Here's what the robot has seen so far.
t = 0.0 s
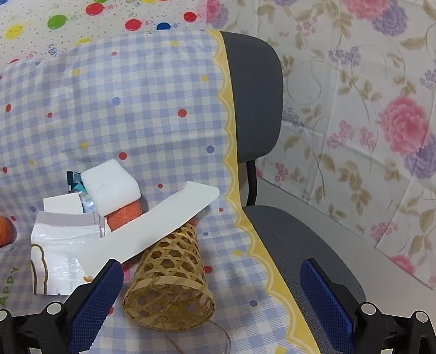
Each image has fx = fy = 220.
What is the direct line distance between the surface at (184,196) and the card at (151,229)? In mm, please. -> 83mm
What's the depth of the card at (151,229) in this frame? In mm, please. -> 265mm
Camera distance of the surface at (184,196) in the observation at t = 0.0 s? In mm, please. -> 332mm
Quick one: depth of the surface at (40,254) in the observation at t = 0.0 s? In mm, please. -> 225mm
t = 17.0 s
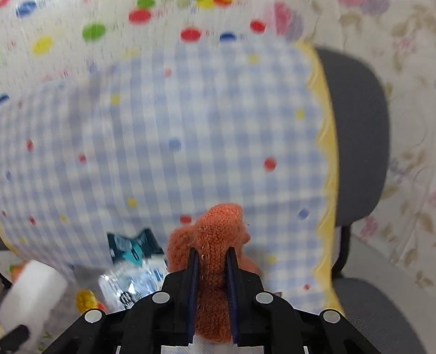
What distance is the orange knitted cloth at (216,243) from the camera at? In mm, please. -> 110mm
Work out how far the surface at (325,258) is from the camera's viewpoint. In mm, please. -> 300mm
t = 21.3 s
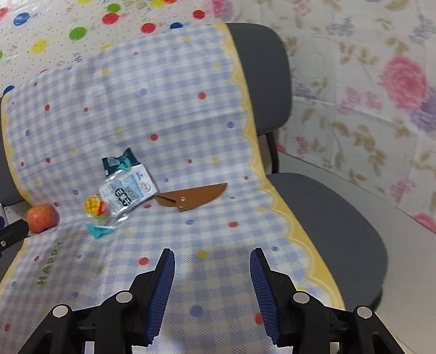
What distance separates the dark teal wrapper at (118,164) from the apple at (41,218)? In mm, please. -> 238mm
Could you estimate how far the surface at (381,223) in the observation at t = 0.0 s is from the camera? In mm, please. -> 385mm
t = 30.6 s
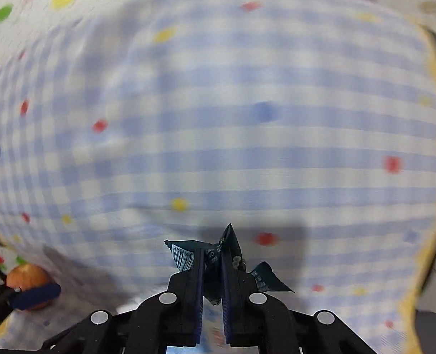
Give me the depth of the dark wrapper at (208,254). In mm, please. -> 114mm
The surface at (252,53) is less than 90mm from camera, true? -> no
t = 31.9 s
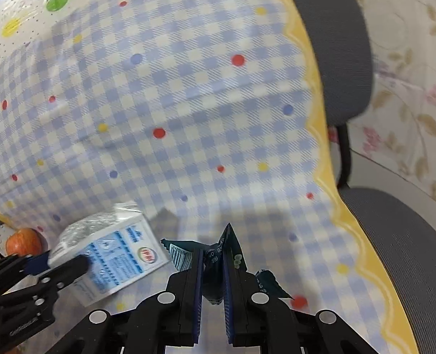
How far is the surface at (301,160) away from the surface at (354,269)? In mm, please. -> 157mm
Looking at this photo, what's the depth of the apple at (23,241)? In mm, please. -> 267mm
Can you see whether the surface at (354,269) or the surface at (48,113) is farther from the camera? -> the surface at (48,113)
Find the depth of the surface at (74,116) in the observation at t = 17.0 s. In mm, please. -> 242mm
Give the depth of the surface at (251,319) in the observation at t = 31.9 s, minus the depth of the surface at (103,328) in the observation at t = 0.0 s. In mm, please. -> -119mm
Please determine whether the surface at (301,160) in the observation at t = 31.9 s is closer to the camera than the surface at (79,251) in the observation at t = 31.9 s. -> no
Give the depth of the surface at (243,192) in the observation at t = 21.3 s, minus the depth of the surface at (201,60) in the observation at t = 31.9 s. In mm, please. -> 197mm
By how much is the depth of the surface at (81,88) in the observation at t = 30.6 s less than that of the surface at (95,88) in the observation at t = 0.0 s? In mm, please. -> 181mm
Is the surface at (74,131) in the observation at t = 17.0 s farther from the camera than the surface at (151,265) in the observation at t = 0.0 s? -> yes
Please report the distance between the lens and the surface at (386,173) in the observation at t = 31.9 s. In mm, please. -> 371mm
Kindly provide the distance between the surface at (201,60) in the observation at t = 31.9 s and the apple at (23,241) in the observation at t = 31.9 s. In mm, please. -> 411mm
